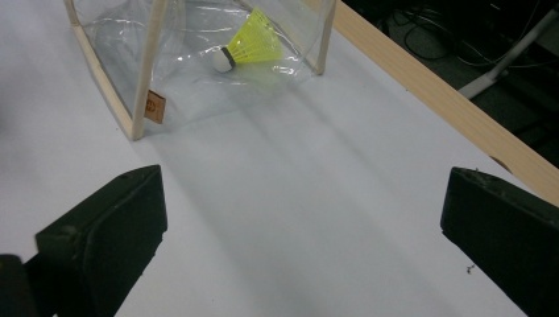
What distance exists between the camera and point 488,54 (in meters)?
1.522

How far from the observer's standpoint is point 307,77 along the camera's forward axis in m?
0.371

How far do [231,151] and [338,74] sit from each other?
18.5 cm

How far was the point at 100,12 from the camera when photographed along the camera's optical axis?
0.369 meters

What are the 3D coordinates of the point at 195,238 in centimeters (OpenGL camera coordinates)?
(-7.2, -6.9, -24.9)

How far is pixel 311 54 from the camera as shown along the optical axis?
0.394 meters

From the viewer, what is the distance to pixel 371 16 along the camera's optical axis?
153.9 cm

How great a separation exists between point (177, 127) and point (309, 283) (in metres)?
0.203

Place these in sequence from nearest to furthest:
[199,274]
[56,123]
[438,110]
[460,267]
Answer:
1. [199,274]
2. [460,267]
3. [56,123]
4. [438,110]

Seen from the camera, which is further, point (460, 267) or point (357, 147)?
point (357, 147)

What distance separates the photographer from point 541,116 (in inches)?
52.49

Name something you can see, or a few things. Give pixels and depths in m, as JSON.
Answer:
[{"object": "shuttlecock", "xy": [247, 45], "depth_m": 0.345}]

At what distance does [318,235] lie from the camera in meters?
0.263

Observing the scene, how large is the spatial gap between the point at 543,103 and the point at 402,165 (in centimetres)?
159.6

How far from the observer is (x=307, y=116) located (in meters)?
0.336

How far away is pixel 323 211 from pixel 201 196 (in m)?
0.118

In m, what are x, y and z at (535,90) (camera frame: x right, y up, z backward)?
(1.293, 0.344, -1.426)

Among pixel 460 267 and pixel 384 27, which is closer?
pixel 460 267
